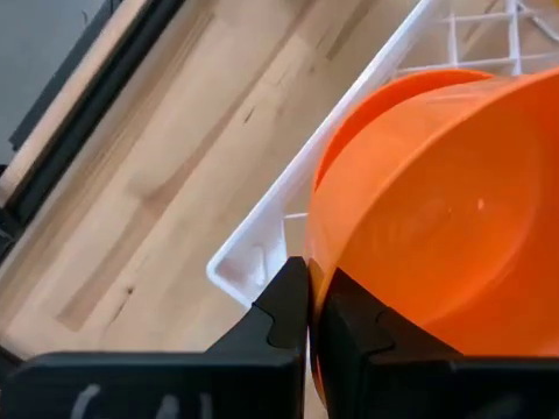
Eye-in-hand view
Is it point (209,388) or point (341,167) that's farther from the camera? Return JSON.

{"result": "point (341,167)"}

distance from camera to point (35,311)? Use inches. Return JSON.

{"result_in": 14.1}

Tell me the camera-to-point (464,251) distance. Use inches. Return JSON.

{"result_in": 5.7}

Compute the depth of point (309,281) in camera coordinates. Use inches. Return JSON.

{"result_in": 3.5}

